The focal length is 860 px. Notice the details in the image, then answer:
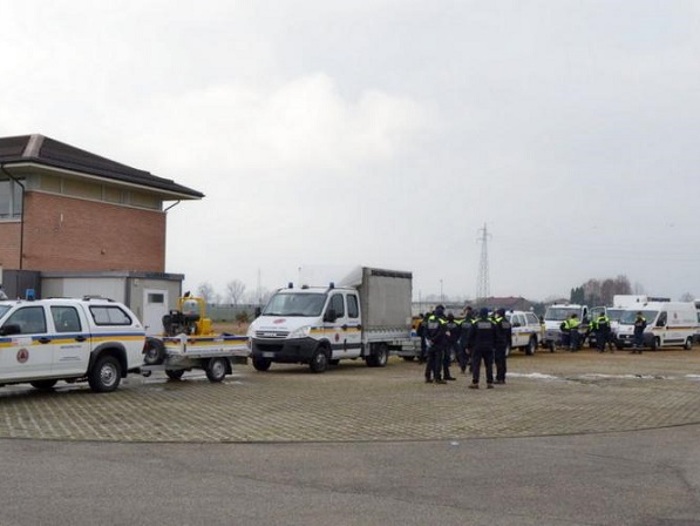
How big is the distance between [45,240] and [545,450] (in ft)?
70.4

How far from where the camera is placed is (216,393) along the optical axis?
1698 centimetres

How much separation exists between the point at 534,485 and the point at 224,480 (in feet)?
10.0

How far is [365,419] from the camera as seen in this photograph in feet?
42.8

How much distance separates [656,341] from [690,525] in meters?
35.5

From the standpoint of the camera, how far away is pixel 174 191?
32.5 metres

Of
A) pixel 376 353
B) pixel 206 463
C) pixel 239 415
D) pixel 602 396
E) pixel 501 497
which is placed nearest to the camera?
pixel 501 497

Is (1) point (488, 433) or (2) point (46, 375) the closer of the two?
(1) point (488, 433)

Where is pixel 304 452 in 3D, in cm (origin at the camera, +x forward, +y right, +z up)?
(1018, -54, -225)

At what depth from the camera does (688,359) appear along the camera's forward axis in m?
31.7

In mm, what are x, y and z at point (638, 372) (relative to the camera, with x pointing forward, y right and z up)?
(24066, 8164, -3104)

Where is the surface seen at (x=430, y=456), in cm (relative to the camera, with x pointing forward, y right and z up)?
(1001, 95, -226)

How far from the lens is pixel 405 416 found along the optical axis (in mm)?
13562

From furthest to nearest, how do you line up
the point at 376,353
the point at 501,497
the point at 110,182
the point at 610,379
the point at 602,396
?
the point at 110,182 → the point at 376,353 → the point at 610,379 → the point at 602,396 → the point at 501,497

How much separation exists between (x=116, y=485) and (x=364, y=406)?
6.99 metres

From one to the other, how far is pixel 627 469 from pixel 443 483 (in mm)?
2303

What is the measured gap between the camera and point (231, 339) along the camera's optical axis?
19.8 metres

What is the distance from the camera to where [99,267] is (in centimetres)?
3043

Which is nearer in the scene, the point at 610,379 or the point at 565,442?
the point at 565,442

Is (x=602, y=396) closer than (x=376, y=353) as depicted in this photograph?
Yes

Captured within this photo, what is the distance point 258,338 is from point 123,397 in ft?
21.4

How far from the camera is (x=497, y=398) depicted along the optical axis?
53.5 ft

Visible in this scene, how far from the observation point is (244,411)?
14118 millimetres
